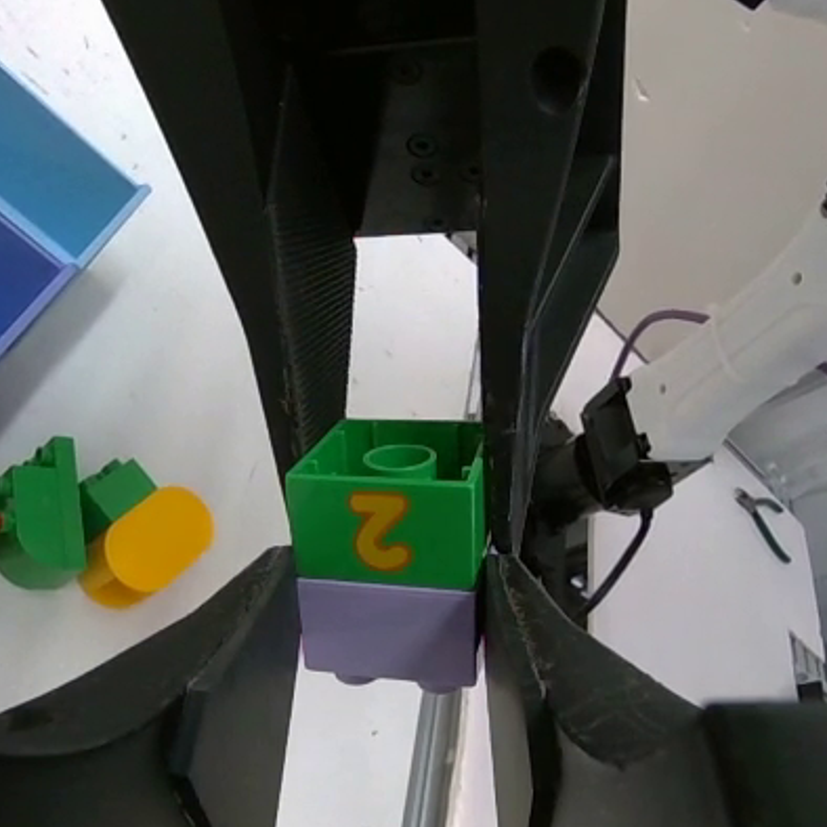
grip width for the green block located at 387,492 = 33 millimetres
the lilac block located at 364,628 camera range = 144 millimetres
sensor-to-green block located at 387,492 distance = 134 millimetres
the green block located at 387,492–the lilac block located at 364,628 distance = 27 millimetres
